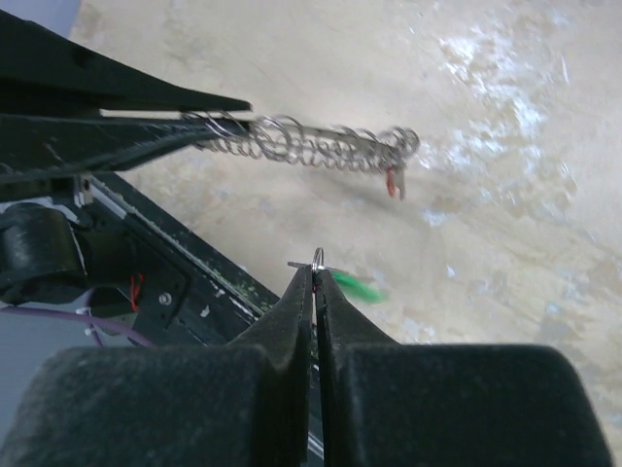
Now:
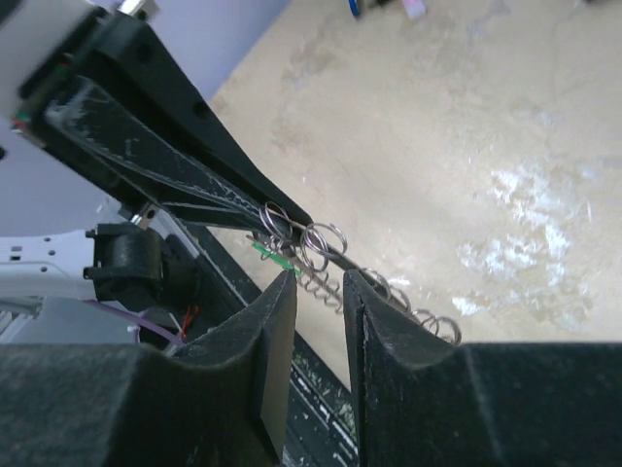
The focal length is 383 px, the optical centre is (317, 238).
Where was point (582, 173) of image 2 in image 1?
[553, 20]
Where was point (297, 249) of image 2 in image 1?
moved
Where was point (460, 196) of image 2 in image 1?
[406, 81]
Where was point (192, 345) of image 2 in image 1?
on the gripper
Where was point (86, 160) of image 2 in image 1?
moved
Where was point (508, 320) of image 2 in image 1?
[483, 223]
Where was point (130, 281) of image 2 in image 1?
[41, 279]
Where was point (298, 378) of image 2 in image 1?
hidden
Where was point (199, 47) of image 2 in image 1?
out of view
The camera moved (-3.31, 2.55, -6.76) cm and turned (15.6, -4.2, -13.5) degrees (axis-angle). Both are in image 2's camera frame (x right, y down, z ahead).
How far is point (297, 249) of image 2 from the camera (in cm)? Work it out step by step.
In image 1: it moved, so can't triangulate
Depth by eye ≈ 20.5 cm
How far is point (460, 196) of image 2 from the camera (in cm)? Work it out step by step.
In image 1: (406, 81)
Lens distortion: small
Corrected for the turn = (406, 81) rotated by (-15.6, 4.2, 13.5) degrees = (451, 217)
Disparity in y = 217 - 196 = 21 px
Pixels from centre = 217 - 238 = -21 px
Depth = (focal length * move down - pixels from centre * move ahead) / disparity = (383 * 2.55 - (-21) * (-6.76)) / 21 = (976.65 - 141.96) / 21 = 834.69 / 21 = 39.7 cm
